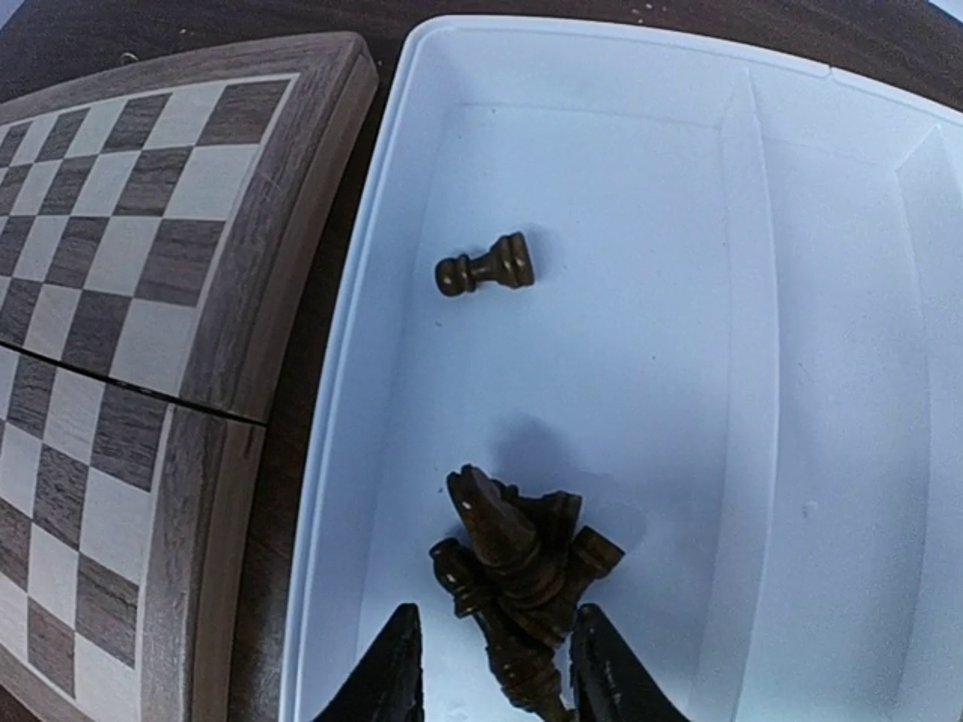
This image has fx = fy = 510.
hand lateral shift for the dark pawn @ (506,263) ... right 0.3 centimeters
pre-approach end effector alignment for the white compartmented tray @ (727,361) ... right 6.9 centimeters, then up 3.0 centimeters
the white compartmented tray forward separation from the gripper tips along the tool axis ... 6.5 centimeters
the dark pawn @ (506,263) forward separation from the gripper tips along the tool axis ... 7.5 centimeters
gripper line to the dark pawn @ (506,263), vertical (wrist cam) ... up 5.5 centimeters
